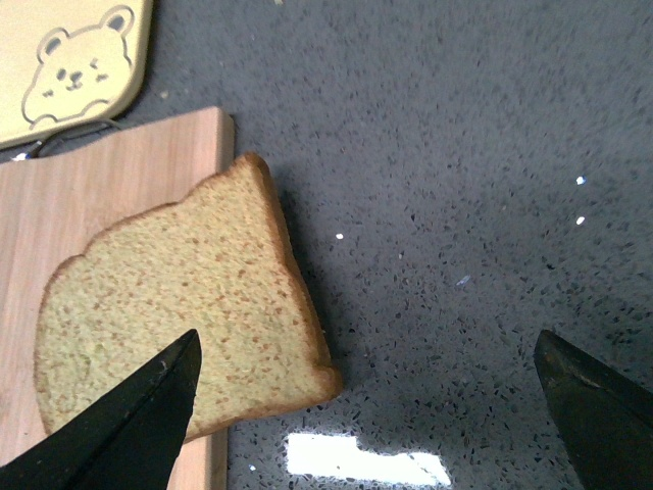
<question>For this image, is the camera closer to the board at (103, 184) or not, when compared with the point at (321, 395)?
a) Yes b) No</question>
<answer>b</answer>
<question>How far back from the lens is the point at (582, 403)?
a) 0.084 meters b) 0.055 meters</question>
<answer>a</answer>
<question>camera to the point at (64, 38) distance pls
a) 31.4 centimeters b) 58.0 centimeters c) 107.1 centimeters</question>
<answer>a</answer>
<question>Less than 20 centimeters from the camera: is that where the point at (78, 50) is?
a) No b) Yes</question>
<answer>a</answer>
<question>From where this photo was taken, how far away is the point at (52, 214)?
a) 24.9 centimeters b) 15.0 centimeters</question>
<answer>a</answer>
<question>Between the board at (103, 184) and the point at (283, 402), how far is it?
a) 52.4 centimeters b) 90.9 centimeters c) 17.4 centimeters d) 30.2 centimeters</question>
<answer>c</answer>
